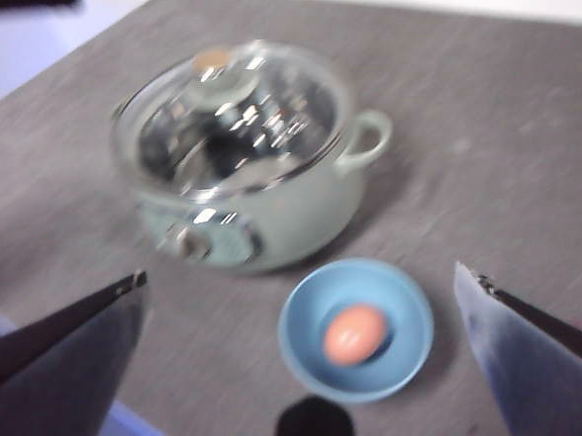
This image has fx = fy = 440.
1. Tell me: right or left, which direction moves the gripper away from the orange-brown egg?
left
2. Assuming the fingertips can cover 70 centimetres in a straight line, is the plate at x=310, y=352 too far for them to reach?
No
